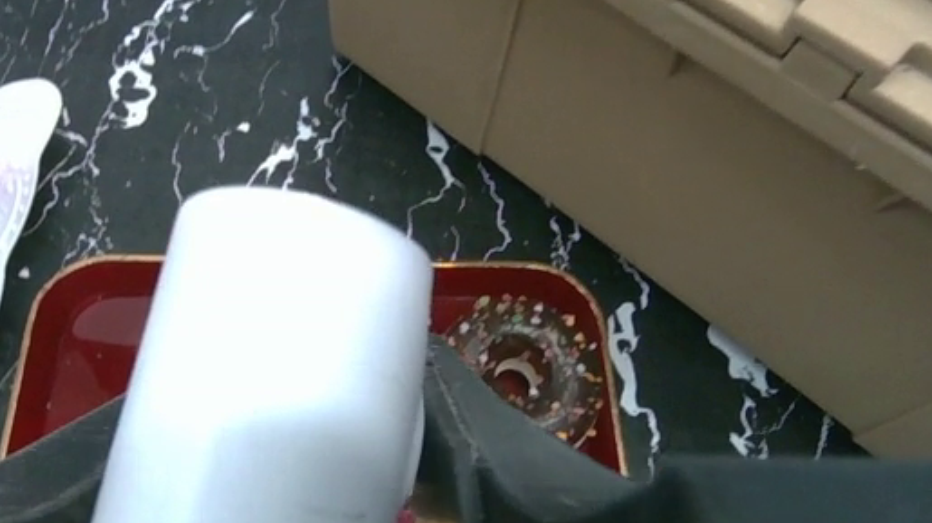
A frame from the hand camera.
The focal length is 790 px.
If you counted objects on each side of the photo's vertical midline, which side's count, right or left, would leave out the tan toolbox @ x=757, y=22?
left
For the shortest reach from an image edge to the white cylinder @ x=256, y=485, should the arm enter from the right or left edge?
left
